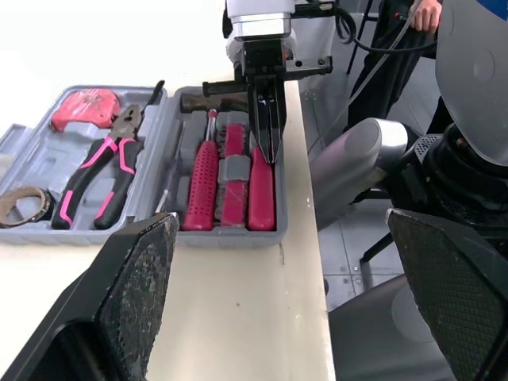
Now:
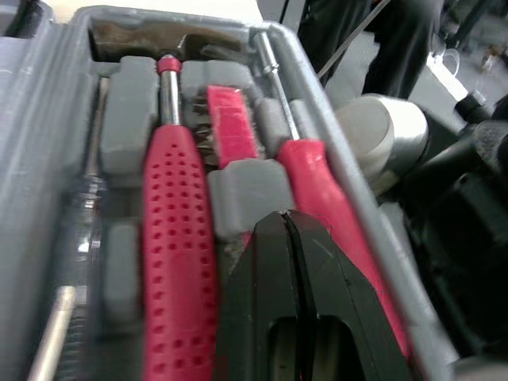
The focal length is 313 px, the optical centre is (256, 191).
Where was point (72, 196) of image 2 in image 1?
[169, 165]
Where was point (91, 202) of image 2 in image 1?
[175, 168]
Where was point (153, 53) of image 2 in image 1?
[206, 108]
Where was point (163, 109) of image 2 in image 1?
[206, 134]
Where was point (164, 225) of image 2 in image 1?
[198, 175]
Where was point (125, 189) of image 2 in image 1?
[187, 164]
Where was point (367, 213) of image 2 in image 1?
[281, 178]
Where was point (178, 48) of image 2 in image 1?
[218, 105]
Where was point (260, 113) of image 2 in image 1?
[249, 136]
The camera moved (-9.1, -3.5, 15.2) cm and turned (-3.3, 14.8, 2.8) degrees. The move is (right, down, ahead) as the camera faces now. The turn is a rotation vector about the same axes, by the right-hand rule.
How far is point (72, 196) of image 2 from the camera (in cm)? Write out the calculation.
Same point in image 1: (169, 165)
Lens distortion: small
Without the rotation = (169, 165) rotated by (3.3, -14.8, -2.8) degrees = (70, 149)
Shift in y = 149 - 196 = -47 px
Pixels from centre = 149 - 191 = -42 px
Depth = (focal length * move down - pixels from centre * move ahead) / shift = (313 * (-3.5) - (-42) * 15.2) / (-47) = (-1095.5 - (-638.4)) / (-47) = -457.1 / (-47) = 9.7 cm
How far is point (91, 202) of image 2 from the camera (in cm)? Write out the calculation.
Same point in image 1: (175, 168)
Lens distortion: small
Without the rotation = (175, 168) rotated by (3.3, -14.8, -2.8) degrees = (78, 153)
Shift in y = 153 - 202 = -49 px
Pixels from centre = 153 - 191 = -38 px
Depth = (focal length * move down - pixels from centre * move ahead) / shift = (313 * (-3.5) - (-38) * 15.2) / (-49) = (-1095.5 - (-577.6)) / (-49) = -517.9 / (-49) = 10.6 cm
